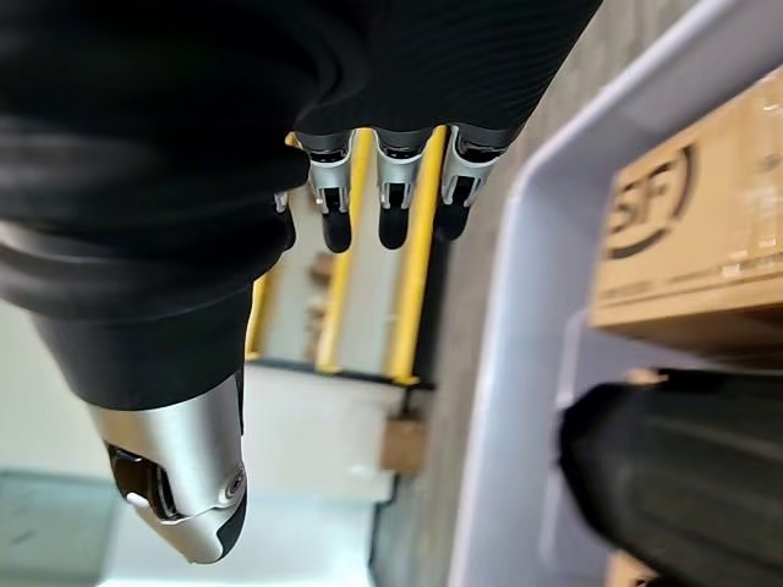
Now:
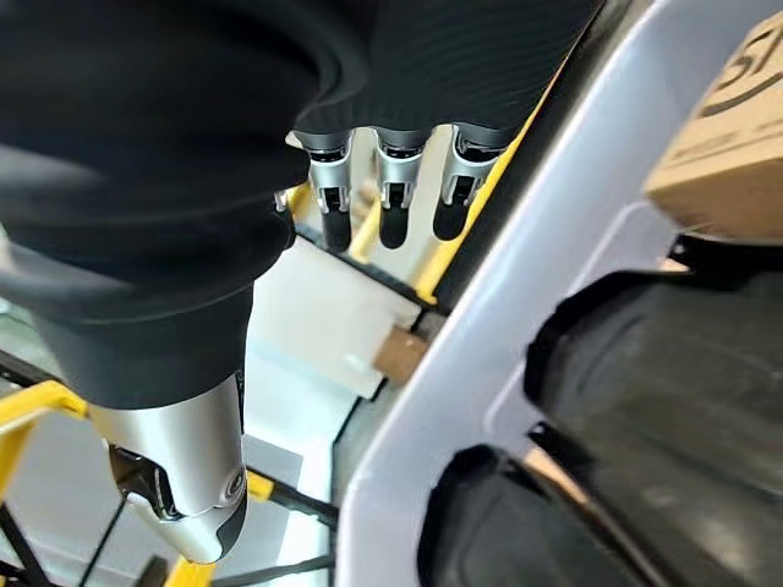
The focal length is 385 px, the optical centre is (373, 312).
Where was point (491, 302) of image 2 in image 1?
[501, 440]
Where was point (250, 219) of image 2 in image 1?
on the gripper
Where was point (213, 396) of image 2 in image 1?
on the gripper
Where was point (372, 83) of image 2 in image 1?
on the gripper
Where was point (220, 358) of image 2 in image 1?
on the gripper
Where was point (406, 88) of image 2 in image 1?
on the gripper
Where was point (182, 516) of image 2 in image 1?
on the gripper
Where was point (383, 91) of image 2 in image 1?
on the gripper
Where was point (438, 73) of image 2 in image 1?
on the gripper
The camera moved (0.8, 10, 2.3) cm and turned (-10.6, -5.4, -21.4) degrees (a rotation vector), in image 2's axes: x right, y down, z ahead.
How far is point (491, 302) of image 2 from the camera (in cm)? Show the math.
Match in image 1: (501, 440)
Lens distortion: small
Corrected for the turn = (501, 440) rotated by (10.6, 5.4, 21.4) degrees = (492, 412)
Shift in y = 412 - 302 = 110 px
Pixels from centre = 412 - 312 = 100 px
Depth = (focal length × move down - pixels from centre × move ahead) / shift = (385 × 10 - 100 × 2.3) / 110 = (3850 - 230) / 110 = 3620 / 110 = 32.9 cm
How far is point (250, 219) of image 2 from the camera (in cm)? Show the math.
Match in image 1: it moves with the camera, so can't triangulate
Depth ≈ 6.2 cm
